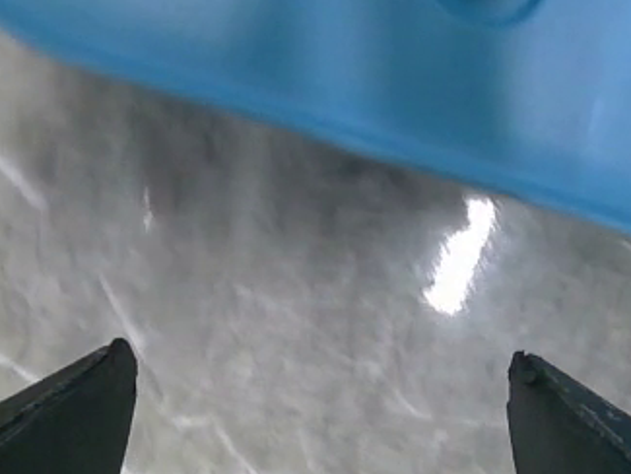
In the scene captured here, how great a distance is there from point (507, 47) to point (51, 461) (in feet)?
0.31

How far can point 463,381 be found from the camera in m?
0.20

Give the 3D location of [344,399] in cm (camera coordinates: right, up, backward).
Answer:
(0.8, -4.5, -20.7)

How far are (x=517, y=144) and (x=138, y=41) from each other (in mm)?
64

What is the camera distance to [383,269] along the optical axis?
19.2 cm

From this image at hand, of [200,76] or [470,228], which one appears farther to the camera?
[470,228]

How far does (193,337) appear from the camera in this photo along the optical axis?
200 mm

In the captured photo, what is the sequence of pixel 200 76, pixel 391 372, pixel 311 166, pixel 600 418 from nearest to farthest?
pixel 600 418, pixel 200 76, pixel 311 166, pixel 391 372

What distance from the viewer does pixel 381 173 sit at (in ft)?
0.60

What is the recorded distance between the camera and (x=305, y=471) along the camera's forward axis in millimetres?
217

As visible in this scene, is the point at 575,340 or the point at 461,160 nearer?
the point at 461,160

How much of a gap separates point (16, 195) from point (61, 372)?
0.07 metres

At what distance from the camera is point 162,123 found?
0.18 metres

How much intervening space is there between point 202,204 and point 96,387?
0.220ft

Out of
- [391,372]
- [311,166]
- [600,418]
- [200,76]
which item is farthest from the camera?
[391,372]

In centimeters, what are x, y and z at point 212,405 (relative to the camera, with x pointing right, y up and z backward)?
(-2.8, -4.6, -20.8)

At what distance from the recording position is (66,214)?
0.613 ft

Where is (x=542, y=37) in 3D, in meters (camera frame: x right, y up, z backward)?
(0.037, 0.032, -0.123)

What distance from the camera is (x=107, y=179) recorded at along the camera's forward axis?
0.601 feet

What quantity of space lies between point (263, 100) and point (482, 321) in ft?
0.33

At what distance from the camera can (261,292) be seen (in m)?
0.20
